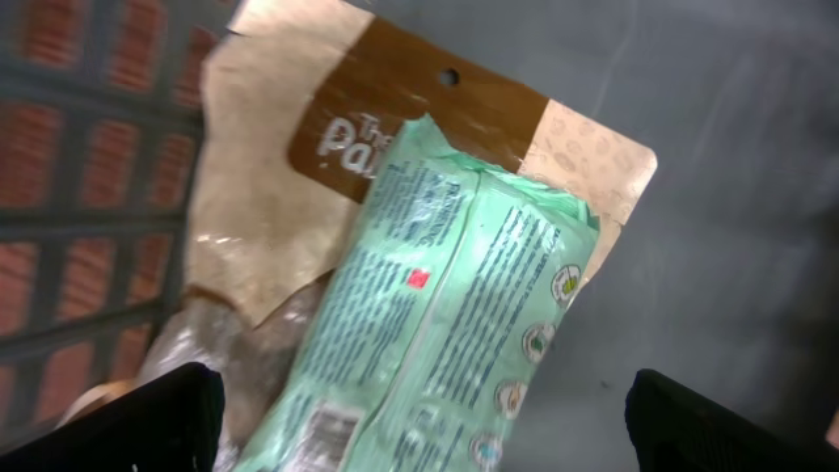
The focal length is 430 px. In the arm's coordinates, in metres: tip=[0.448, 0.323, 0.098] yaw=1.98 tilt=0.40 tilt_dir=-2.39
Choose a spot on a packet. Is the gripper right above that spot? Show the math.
Packet: at (459, 277)
Where the gripper would land: (431, 344)
Error right in the image: about 0.008 m
Error up in the image: about 0.021 m
Image right, in the arm's axes = (cos(yaw), sin(yaw)) = (cos(1.98), sin(1.98)) = (-0.398, 0.917)
Image up, in the arm's axes = (-sin(yaw), cos(yaw)) = (-0.917, -0.398)
Move = error right * image right + error up * image up = 0.008 * (-0.398, 0.917) + 0.021 * (-0.917, -0.398) = (-0.022, -0.001) m
New position = tip + move = (0.448, 0.323) + (-0.022, -0.001) = (0.426, 0.322) m
Distance to move = sqrt((-0.022)^2 + (-0.001)^2) = 0.022 m
Lined up (within 0.02 m)? 0.022 >= 0.02, so no
